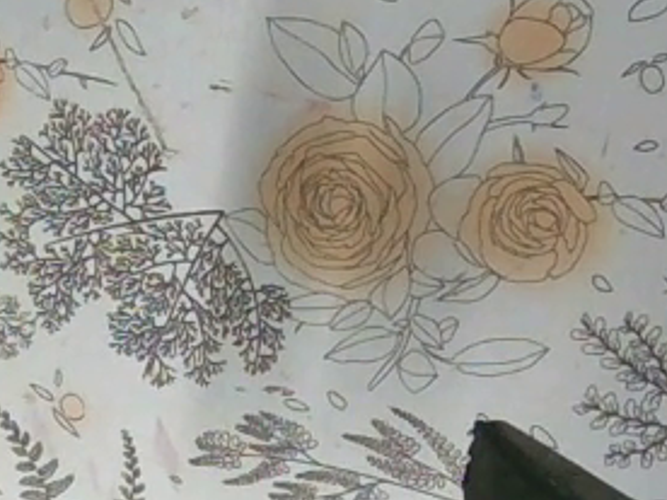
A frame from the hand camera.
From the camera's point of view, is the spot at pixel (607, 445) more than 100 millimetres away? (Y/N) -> Y
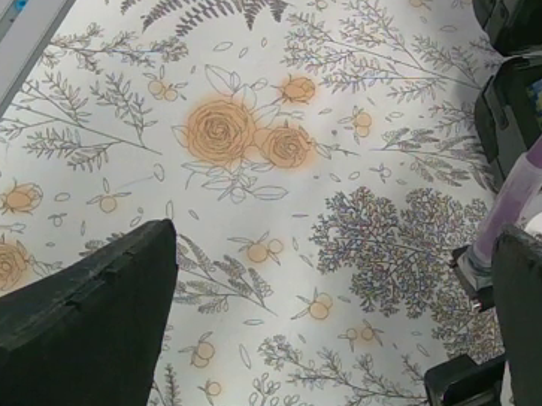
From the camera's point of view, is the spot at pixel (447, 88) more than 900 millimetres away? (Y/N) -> N
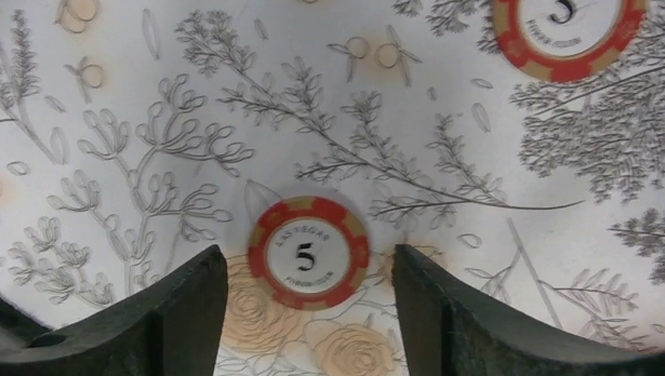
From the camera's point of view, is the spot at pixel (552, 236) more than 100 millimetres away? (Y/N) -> Y
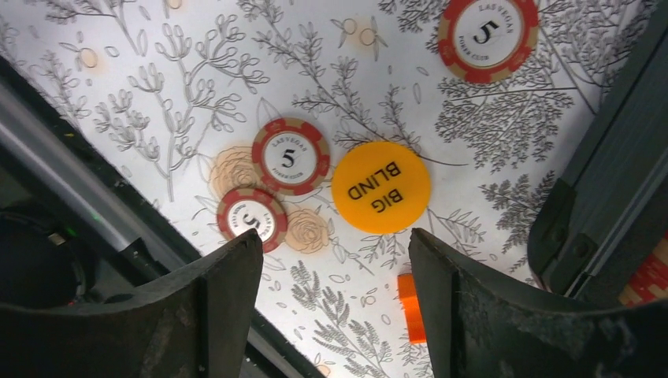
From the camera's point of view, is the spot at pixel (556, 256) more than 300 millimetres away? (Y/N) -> N
